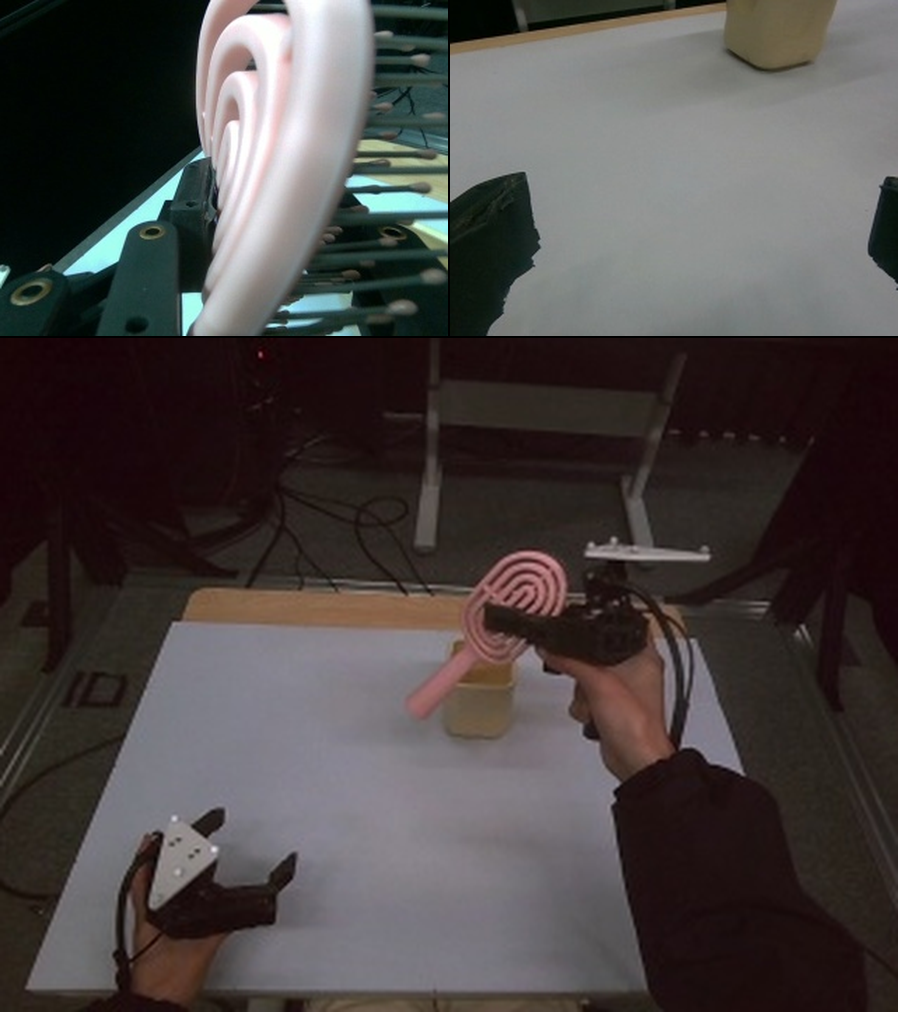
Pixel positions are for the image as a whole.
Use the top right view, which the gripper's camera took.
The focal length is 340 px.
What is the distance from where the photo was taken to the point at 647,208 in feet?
0.651

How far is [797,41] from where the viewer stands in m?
0.327

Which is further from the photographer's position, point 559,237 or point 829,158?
point 829,158

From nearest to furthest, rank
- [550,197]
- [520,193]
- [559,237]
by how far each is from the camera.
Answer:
[520,193] < [559,237] < [550,197]

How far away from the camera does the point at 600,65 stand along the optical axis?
1.134ft

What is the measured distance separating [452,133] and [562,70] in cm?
12.4

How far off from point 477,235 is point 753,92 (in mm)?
280

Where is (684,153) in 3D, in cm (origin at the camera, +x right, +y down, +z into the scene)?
(0.7, -1.0, 23.9)

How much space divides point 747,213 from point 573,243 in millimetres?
98

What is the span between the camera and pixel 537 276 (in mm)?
163

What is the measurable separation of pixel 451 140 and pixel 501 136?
35 millimetres

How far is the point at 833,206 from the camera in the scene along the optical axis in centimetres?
20.4

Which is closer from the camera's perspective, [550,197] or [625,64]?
[550,197]

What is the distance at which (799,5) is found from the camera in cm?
30.1

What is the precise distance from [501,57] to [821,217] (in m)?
0.341

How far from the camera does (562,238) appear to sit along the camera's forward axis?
18.0 cm

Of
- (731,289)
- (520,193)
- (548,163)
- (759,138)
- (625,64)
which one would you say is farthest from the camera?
(625,64)

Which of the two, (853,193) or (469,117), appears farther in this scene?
(469,117)

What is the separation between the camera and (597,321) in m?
0.147

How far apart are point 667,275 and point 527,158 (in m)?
0.130

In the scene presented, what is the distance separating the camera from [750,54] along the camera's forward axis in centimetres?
34.0

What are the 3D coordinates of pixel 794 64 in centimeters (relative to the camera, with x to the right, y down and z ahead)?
(12.1, -10.4, 34.6)

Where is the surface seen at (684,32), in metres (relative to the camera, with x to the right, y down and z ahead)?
(0.012, -0.167, 0.425)
